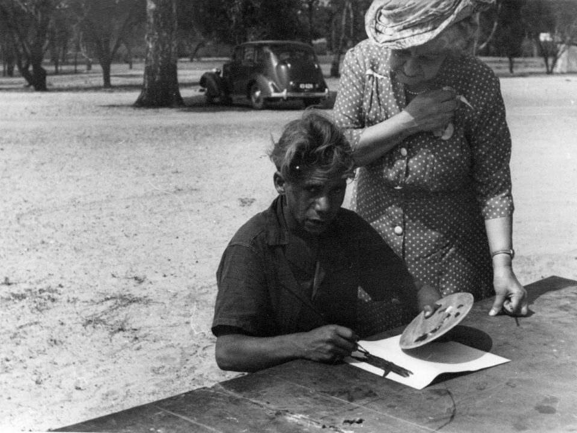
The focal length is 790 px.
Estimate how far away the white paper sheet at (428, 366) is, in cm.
190.8
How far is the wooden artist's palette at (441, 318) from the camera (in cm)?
197.7
